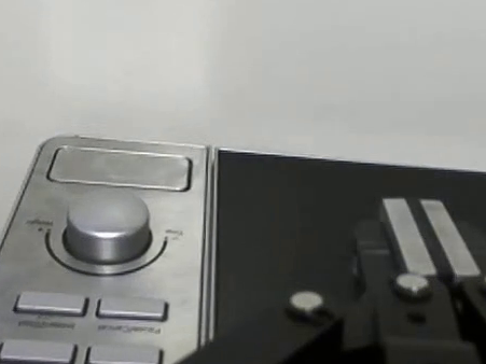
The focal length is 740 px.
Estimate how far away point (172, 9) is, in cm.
32.8
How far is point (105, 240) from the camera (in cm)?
26.9
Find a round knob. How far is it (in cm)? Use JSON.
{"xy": [109, 213], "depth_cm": 27.7}
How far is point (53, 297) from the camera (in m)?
0.252
